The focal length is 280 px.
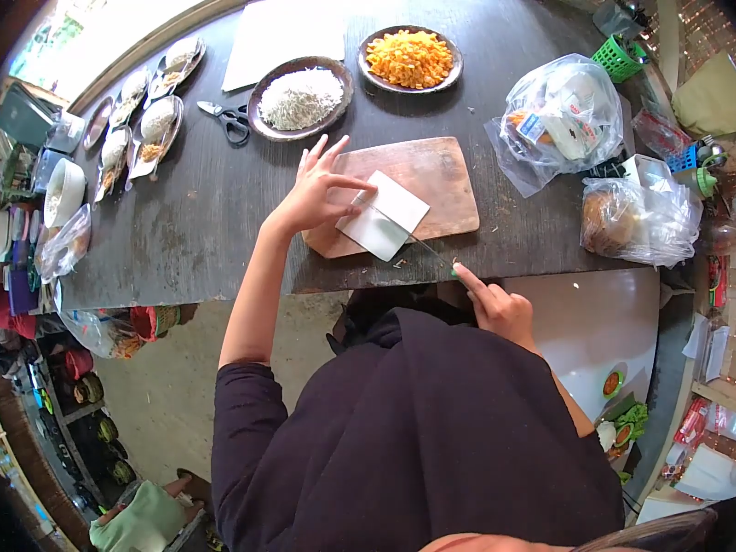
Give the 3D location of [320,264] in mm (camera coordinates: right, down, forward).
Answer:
(-73, -17, 431)

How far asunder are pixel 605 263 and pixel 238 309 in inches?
24.37

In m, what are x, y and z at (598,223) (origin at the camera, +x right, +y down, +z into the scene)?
(0.385, -0.094, 0.352)

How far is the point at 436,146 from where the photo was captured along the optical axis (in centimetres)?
40.1

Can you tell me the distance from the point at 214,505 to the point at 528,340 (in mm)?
412

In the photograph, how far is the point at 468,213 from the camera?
1.319ft

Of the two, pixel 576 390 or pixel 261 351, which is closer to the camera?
pixel 261 351

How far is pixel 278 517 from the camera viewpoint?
14.7cm

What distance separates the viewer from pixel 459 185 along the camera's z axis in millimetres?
399

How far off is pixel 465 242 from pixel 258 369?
0.353 m

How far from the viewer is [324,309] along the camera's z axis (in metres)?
1.378

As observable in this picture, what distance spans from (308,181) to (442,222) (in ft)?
0.656

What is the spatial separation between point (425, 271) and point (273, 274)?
222 mm

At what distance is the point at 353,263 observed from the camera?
424 mm

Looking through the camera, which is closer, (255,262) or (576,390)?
(255,262)

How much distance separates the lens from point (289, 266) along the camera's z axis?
0.439m

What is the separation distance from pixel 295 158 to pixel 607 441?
0.966m

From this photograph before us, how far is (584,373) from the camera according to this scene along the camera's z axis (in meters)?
0.494

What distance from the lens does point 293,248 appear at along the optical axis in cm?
43.6

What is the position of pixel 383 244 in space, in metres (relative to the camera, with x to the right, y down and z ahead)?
(0.023, -0.046, 0.411)
